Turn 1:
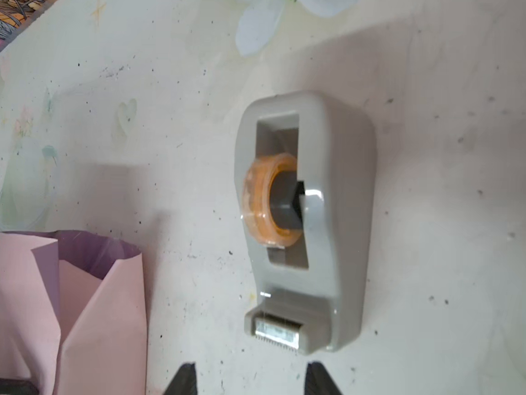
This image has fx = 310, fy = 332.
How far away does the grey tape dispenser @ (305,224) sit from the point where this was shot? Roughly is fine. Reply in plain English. The camera is 14 centimetres from the grey tape dispenser @ (305,224).
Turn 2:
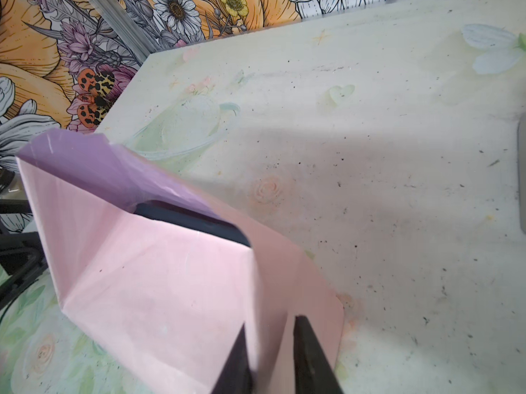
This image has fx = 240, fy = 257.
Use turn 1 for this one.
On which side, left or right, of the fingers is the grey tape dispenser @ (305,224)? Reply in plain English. Right, as far as I can tell.
